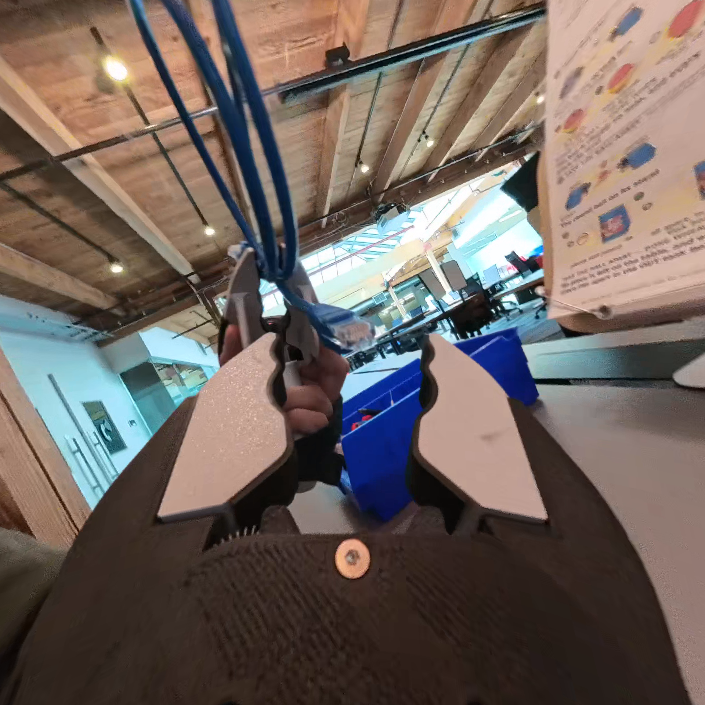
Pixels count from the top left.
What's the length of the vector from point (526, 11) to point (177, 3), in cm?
477.4 cm

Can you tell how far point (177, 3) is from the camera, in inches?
3.8 in

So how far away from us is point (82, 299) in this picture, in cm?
389.4 cm

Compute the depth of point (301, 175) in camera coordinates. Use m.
4.300 m

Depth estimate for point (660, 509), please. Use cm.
18.3 cm

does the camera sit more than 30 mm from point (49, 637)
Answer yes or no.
Yes

